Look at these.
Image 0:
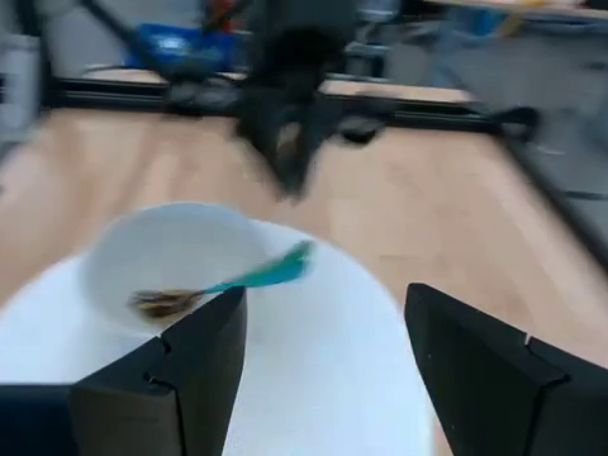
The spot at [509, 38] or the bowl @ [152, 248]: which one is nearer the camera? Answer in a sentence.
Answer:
In the depth comparison of the spot at [509, 38] and the bowl @ [152, 248], the closer one is the bowl @ [152, 248].
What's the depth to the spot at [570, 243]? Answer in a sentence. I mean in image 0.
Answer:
Relative to the camera, the spot at [570, 243] sits at a depth of 49.5 centimeters.
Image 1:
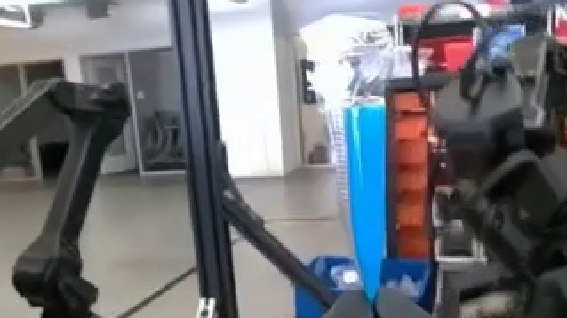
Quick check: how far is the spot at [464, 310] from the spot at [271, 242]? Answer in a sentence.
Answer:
The vector from the spot at [464, 310] to the spot at [271, 242] has a length of 32.7 centimeters.
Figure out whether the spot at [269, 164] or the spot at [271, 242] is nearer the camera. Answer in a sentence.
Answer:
Of the spot at [271, 242] and the spot at [269, 164], the one in front from the camera's view is the spot at [271, 242].
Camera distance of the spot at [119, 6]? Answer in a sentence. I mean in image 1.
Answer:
The z-distance from the camera to the spot at [119, 6] is 520.7 centimeters.
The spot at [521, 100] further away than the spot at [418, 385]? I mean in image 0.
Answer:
yes
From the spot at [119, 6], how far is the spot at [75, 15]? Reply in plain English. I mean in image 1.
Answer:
Straight-line distance, the spot at [119, 6] to the spot at [75, 15]: 42.2 centimeters.
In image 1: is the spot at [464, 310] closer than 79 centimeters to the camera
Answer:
yes
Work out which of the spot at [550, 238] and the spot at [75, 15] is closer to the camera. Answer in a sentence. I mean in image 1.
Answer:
Weighing the spot at [550, 238] against the spot at [75, 15] for camera distance, the nearer is the spot at [550, 238].
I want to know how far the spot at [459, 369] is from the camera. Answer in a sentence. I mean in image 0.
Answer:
From the lens, the spot at [459, 369] is about 8.0 centimeters away.
